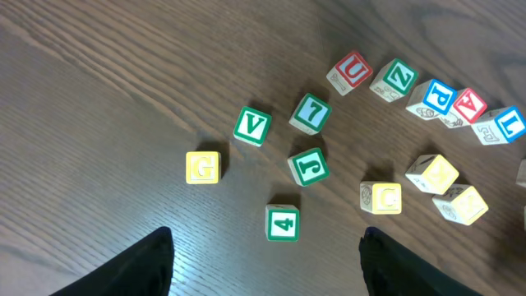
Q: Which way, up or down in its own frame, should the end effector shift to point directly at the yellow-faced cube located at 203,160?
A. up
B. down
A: B
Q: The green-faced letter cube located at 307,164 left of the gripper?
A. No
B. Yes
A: A
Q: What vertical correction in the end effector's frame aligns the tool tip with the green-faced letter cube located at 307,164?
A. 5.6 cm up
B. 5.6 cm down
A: B
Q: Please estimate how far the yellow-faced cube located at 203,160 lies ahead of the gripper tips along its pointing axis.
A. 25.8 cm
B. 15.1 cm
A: B
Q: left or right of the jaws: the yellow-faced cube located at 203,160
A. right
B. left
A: B
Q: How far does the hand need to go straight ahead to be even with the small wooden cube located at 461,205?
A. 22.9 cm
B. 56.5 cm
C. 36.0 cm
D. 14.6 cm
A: D
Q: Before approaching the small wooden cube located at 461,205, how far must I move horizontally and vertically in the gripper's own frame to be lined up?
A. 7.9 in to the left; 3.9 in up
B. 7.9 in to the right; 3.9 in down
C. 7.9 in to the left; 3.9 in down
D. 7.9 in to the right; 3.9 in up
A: B
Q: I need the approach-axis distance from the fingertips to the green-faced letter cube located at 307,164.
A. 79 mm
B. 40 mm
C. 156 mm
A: C
